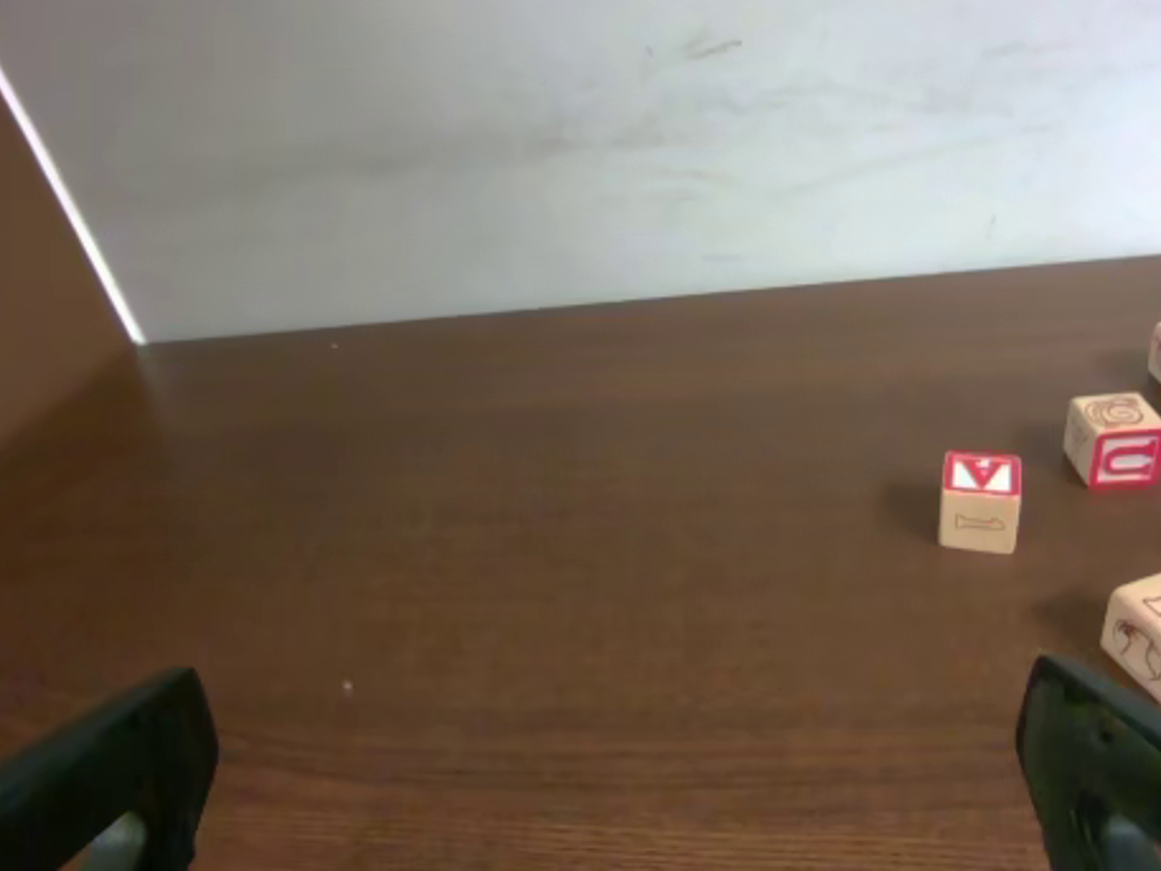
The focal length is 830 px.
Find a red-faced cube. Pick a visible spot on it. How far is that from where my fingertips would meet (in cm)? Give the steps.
Where the fingertips would meet: pixel (613, 708), depth ~ 9.5 cm
Red-faced cube: pixel (1119, 438), depth ~ 35.6 cm
Forward = object depth - fingertip depth = 35.6 - 9.5 = 26.1 cm
Right of the fingertips ~ 21.7 cm
Down from the fingertips ~ -2.5 cm
Total distance = sqrt(forward**2 + right**2 + down**2) = sqrt(26.1**2 + 21.7**2 + (-2.5)**2) = 34.0 cm
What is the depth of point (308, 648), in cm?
35.8
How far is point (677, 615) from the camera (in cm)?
34.3
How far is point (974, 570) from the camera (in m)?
0.339
